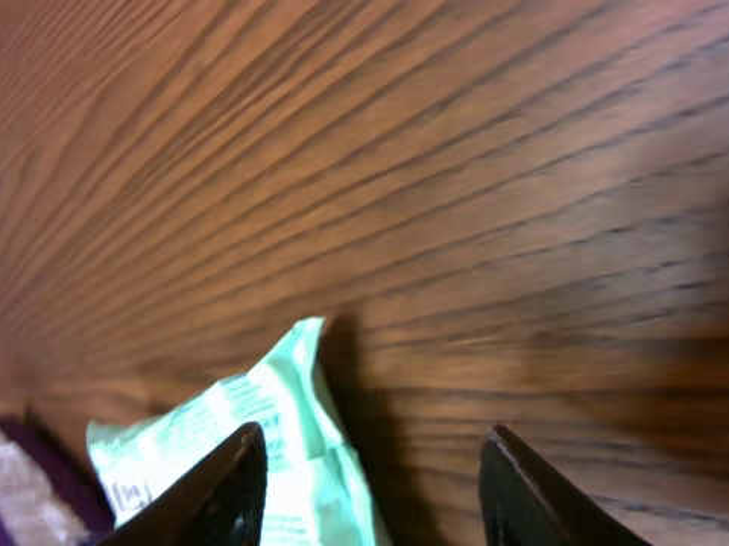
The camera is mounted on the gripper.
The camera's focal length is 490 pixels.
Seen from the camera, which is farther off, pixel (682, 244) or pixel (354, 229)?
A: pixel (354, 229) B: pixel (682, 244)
A
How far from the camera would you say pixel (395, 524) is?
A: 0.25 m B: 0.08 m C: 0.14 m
C
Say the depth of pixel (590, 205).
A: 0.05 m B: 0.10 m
B
